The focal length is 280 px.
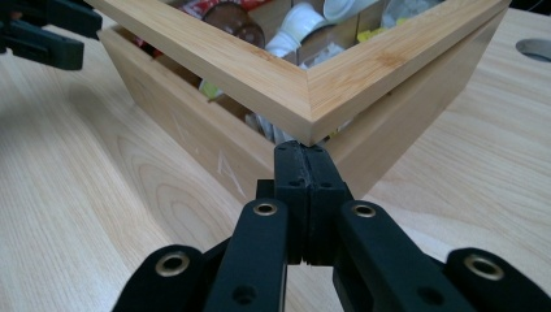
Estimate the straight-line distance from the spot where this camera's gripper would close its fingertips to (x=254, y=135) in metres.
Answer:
0.037

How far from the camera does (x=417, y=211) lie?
18.8 cm

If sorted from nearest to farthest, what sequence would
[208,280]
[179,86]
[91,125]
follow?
[208,280], [179,86], [91,125]

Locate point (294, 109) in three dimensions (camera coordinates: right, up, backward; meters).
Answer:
(0.006, 0.015, -0.094)

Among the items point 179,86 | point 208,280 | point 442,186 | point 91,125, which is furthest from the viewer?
point 91,125

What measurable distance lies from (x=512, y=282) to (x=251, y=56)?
0.117 metres

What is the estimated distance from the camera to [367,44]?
0.140 m

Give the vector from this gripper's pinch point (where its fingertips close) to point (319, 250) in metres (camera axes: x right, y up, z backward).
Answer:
(0.004, -0.020, 0.032)

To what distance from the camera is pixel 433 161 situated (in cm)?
21.3

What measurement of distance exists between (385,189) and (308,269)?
0.080 metres

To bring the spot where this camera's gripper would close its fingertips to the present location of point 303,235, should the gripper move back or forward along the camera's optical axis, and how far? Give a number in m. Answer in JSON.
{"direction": "back", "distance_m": 0.031}

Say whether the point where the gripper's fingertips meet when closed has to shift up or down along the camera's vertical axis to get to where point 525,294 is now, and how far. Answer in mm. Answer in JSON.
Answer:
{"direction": "down", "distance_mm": 18}

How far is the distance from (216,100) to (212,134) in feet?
0.063

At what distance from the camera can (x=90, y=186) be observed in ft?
0.723

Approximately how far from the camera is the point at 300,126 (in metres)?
0.095

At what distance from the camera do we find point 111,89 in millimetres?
306

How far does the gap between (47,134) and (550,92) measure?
0.465m

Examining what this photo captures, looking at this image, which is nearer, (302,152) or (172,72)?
(302,152)

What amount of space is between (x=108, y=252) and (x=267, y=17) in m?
0.219

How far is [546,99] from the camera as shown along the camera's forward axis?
9.80 inches

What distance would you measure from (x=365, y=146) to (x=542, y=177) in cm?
16.1

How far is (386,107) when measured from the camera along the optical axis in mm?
140

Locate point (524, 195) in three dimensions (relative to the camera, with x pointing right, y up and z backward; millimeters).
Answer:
(169, -27, -189)

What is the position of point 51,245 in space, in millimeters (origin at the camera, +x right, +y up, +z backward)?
(-152, -61, -190)

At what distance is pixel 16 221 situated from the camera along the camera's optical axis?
8.03 inches

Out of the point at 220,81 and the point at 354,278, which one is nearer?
the point at 354,278
